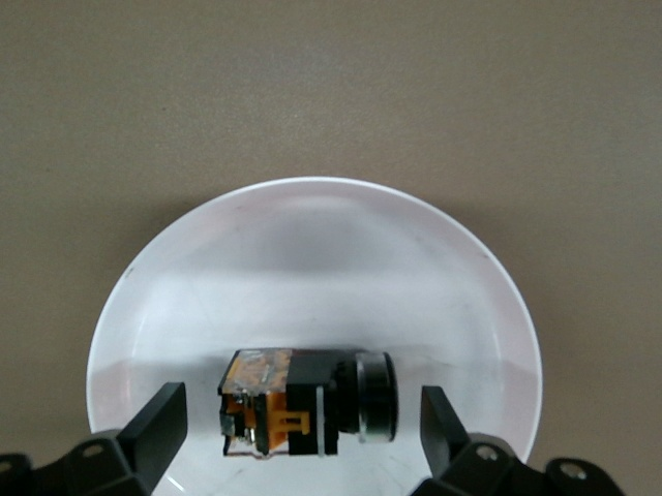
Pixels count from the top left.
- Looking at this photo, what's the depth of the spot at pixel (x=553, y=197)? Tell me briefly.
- Close to 171 millimeters.
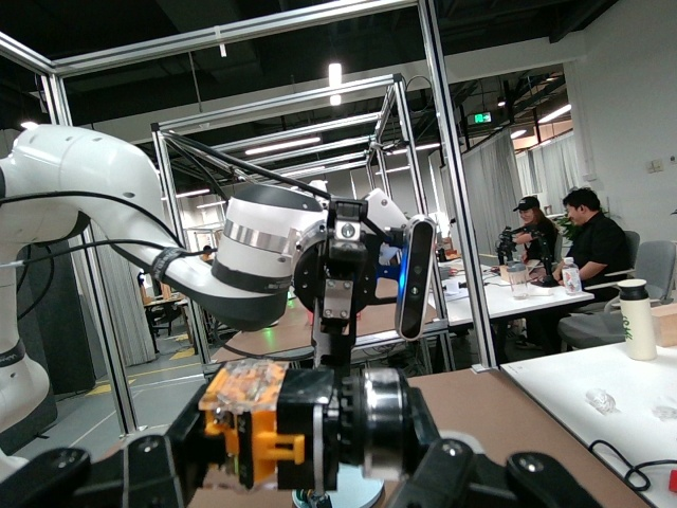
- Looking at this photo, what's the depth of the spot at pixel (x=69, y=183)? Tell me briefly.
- Close to 469 millimeters.
